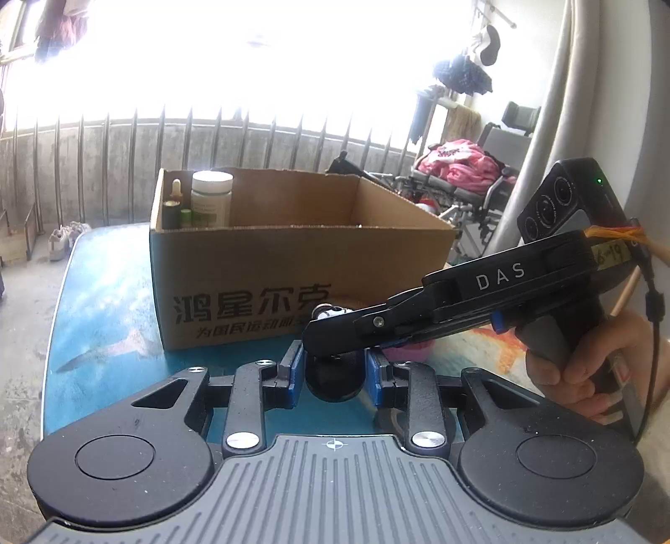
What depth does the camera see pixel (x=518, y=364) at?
29 cm
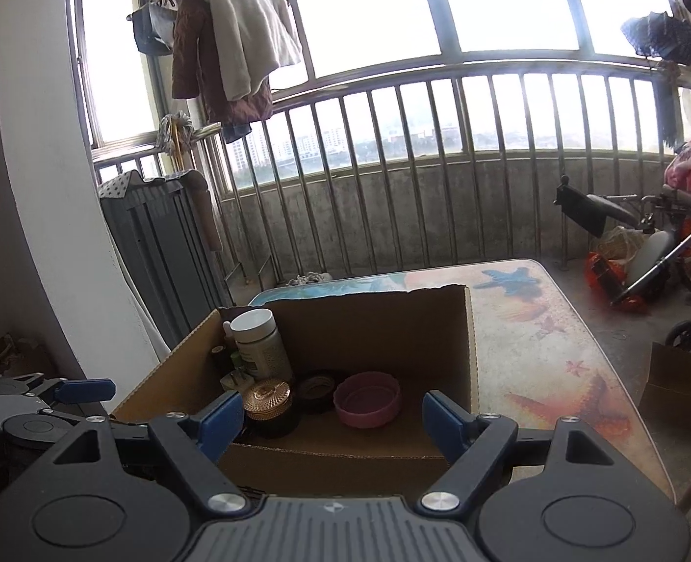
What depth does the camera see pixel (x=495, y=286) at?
59 cm
